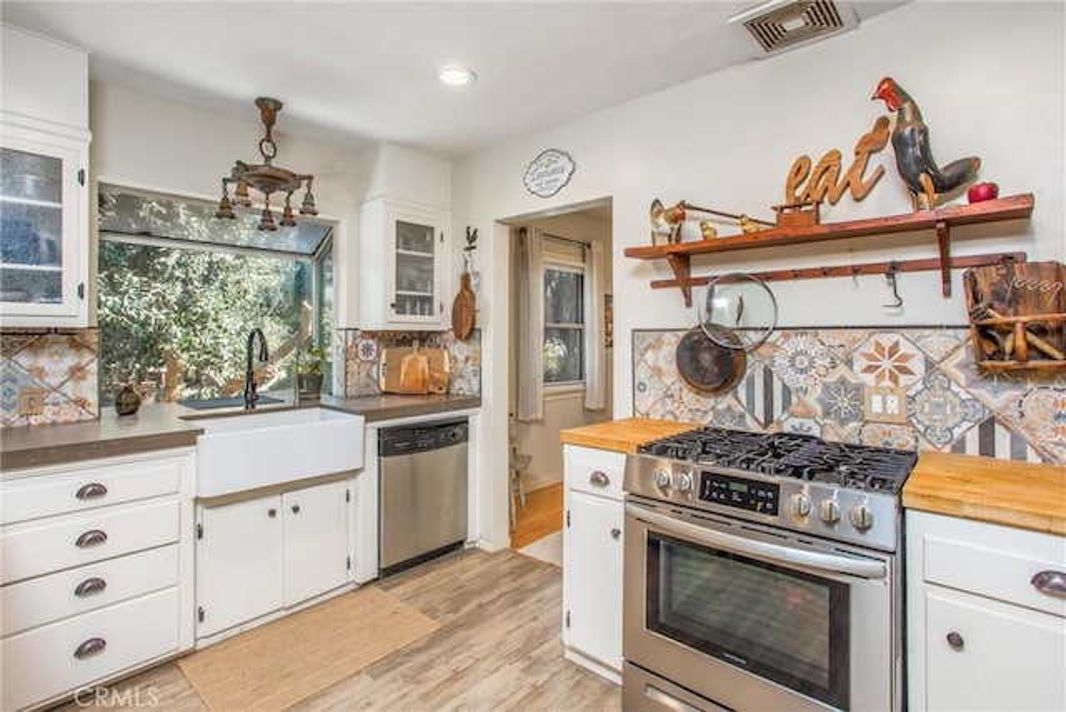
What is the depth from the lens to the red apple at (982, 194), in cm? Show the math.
Edge pixels: (966, 195), (998, 188)
Actual span parallel to the image plane ≈ 10.0 cm
Span in pixels = √((998 − 966)² + (195 − 188)²) = 33 px
Focal length ≈ 530 px
Distance = focal length × actual span / span in pixels = 530 × 10.0 / 33 = 160.6 cm
